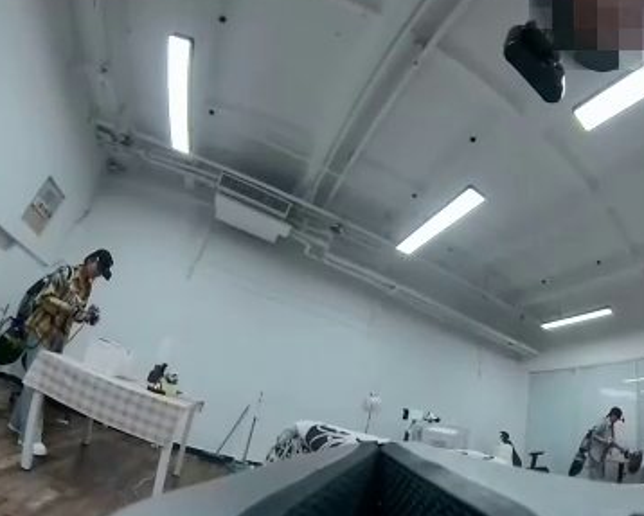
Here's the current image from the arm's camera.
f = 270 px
Question: Distance of the surface at (553, 394) from the lens? Tell me briefly.
Answer: The camera is separated from the surface at (553, 394) by 357 cm.

Question: Distance of the surface at (362, 132) from the lens? Tell me briefly.
Answer: The camera is separated from the surface at (362, 132) by 288 cm.

Question: Distance of the surface at (430, 245) from the lens? Tell me briefly.
Answer: The camera is separated from the surface at (430, 245) by 420 cm.

